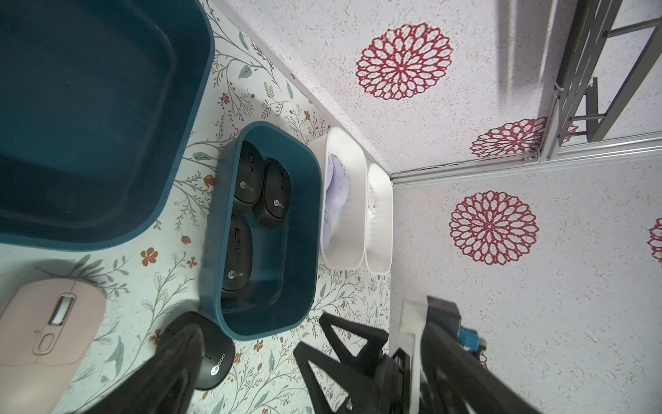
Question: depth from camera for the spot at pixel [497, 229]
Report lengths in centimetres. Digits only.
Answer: 68.7

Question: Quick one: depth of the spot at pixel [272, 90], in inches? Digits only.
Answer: 15.5

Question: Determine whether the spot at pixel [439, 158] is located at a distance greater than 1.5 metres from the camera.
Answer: No.

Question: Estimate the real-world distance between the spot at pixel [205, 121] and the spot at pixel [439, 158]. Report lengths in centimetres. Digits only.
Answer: 70.9

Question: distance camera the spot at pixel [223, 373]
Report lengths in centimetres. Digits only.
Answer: 8.4

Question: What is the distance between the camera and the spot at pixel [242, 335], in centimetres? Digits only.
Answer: 25.5

